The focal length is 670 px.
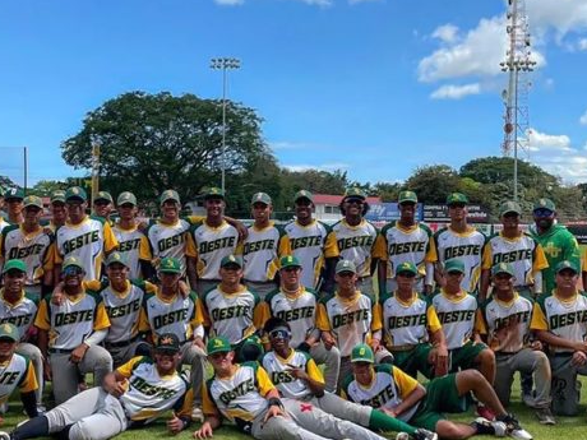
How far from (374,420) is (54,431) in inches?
97.9

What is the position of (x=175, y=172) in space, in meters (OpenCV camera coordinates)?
(-10.62, -4.22, 59.52)

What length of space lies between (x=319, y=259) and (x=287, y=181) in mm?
62115

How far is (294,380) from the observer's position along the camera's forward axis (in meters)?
5.59

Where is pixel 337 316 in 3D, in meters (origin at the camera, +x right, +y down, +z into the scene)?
(0.40, 0.90, 6.20)

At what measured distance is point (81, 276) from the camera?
612cm

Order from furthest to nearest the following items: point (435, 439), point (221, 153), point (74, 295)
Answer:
point (221, 153) → point (74, 295) → point (435, 439)

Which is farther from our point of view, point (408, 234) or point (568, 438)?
point (408, 234)

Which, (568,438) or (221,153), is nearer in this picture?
(568,438)

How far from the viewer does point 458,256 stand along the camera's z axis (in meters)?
7.01

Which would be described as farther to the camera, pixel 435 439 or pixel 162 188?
pixel 162 188

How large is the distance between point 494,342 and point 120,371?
136 inches

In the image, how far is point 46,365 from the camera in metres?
6.17

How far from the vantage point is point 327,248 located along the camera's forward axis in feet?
23.2

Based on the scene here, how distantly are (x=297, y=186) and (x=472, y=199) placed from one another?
2060cm

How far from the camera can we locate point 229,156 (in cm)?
6160

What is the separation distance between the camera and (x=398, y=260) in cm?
707

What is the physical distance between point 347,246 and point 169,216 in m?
1.91

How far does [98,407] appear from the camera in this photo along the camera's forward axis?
5319 mm

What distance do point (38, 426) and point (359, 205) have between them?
12.3 feet

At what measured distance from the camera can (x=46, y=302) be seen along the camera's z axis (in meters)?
6.16

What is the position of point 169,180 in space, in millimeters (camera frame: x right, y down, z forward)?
(-11292, -3572, 60024)

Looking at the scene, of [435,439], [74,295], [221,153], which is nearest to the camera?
[435,439]
